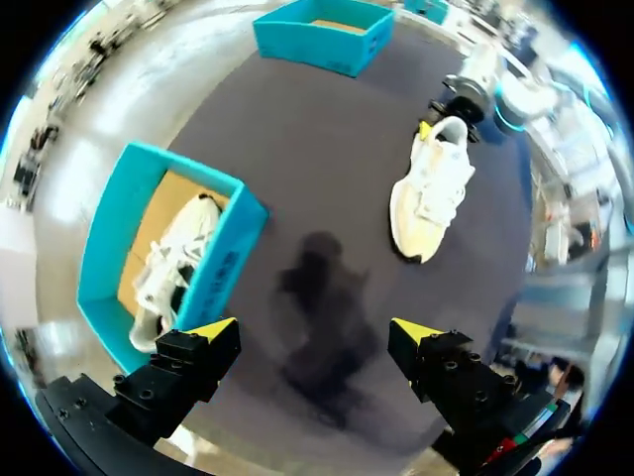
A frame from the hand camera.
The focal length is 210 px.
Pick the farther one: the spot at (408,243) or the spot at (336,108). Tell me briefly. Farther: the spot at (336,108)
Could you estimate how far the spot at (257,308) is from the camera? Tell me briefly. Close to 34.4 centimetres.
Give me the depth of the spot at (394,280). Tell me briefly. That's 35.2 centimetres.
Work out how far the spot at (161,199) is from the camera's viewpoint. Tell me briefly. I'd estimate 36.0 centimetres.
which of the spot at (214,266) and the spot at (412,408) does the camera see from farther away
Tell me briefly. The spot at (412,408) is more distant.
